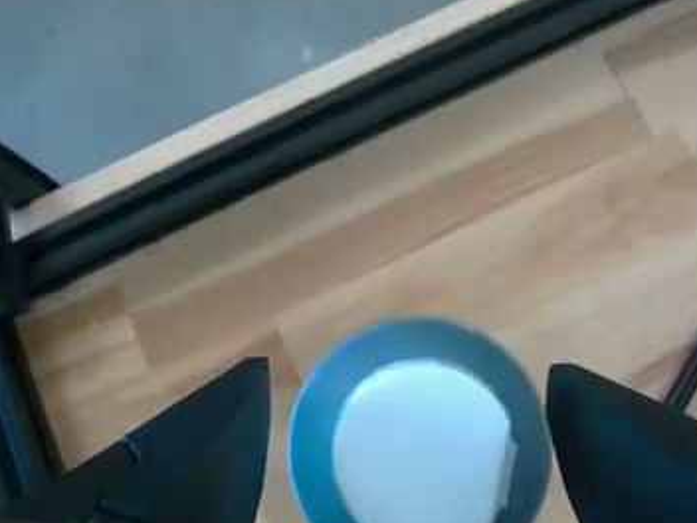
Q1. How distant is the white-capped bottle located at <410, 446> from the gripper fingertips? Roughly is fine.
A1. 2 cm

